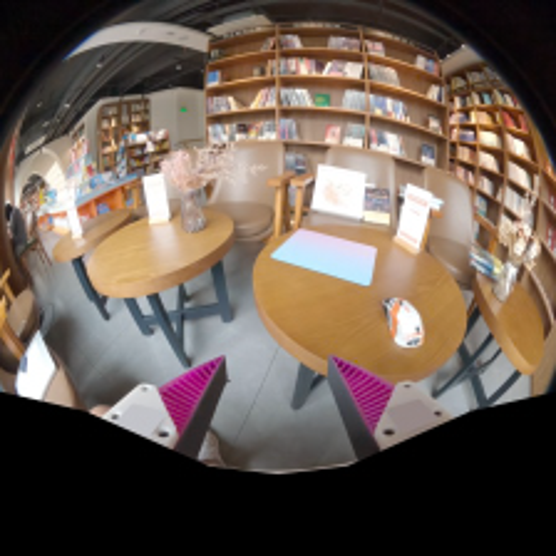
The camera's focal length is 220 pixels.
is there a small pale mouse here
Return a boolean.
True

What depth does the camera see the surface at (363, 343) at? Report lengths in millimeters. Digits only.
349

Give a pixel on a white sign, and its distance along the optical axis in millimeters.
(157, 197), 736mm

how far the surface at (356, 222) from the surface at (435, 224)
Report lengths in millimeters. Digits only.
547

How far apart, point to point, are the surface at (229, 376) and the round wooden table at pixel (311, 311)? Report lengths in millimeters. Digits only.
604

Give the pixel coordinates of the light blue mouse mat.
(323, 256)

